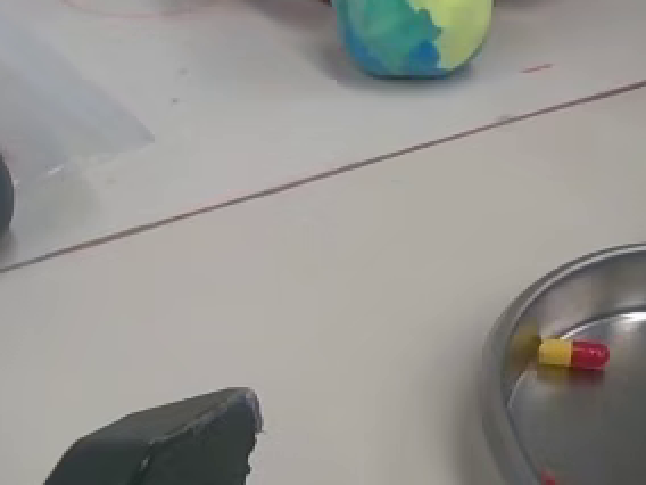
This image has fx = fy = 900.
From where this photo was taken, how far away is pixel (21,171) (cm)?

around 33.8 cm

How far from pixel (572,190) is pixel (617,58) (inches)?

around 4.8 in

